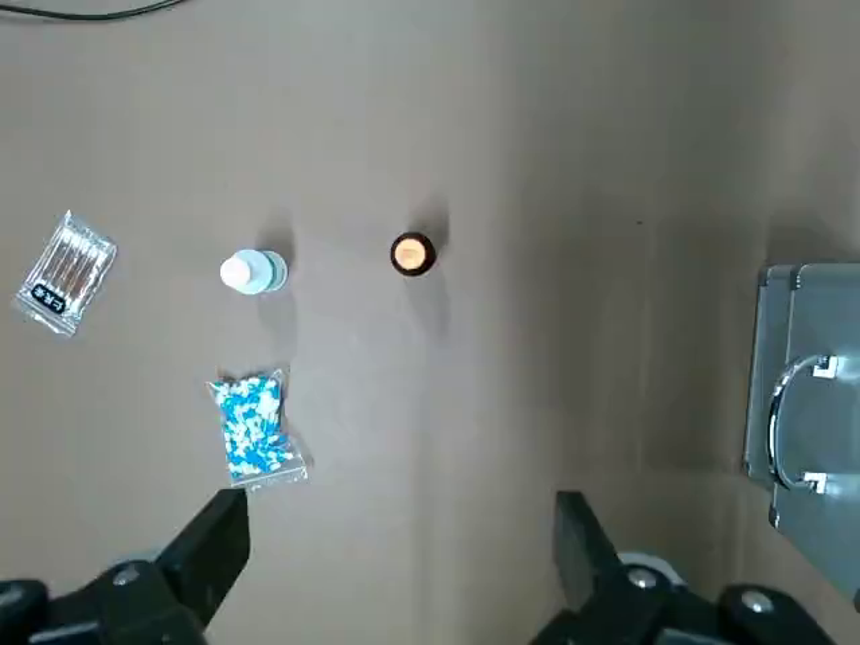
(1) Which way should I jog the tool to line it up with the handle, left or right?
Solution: right
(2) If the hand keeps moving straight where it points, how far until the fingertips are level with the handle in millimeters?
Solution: roughly 267mm
